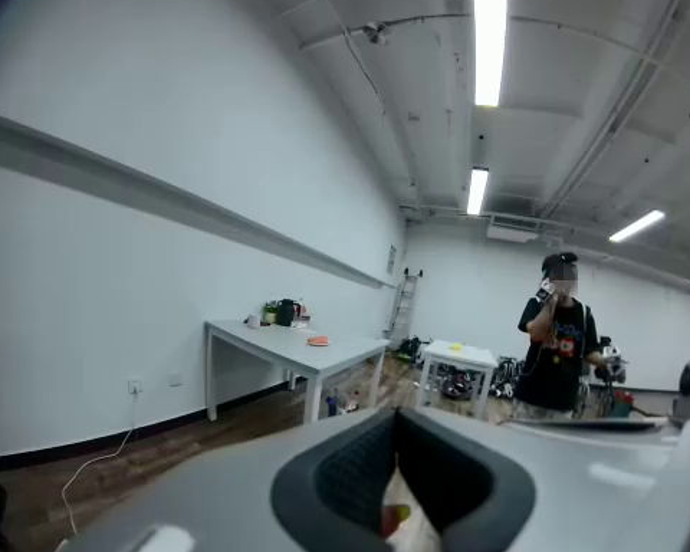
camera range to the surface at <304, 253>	2.23 metres
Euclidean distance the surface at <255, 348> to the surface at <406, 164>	2.87 metres
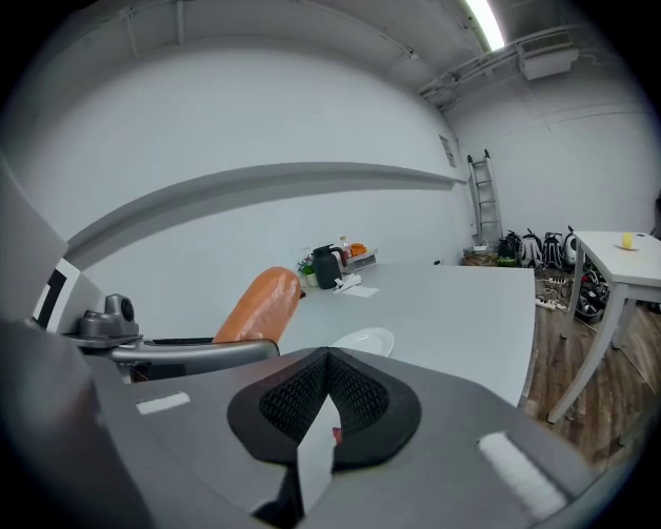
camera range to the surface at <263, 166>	0.74 metres
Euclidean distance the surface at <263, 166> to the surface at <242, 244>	0.44 metres
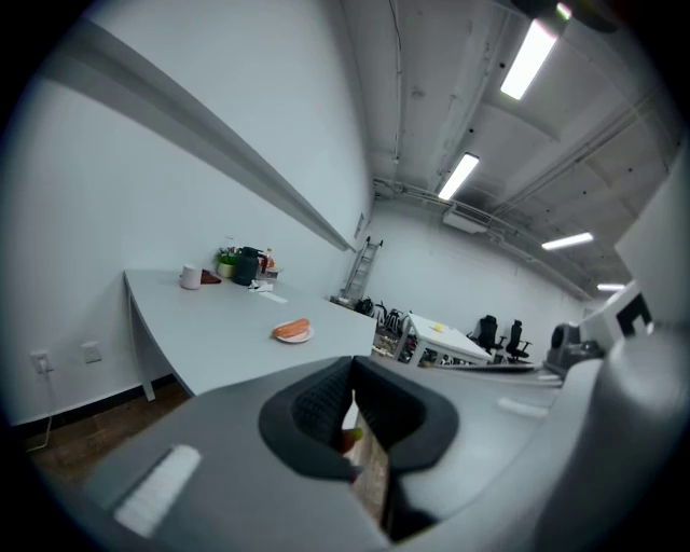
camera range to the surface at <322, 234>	2.15 metres
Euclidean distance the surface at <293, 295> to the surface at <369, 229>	3.36 metres
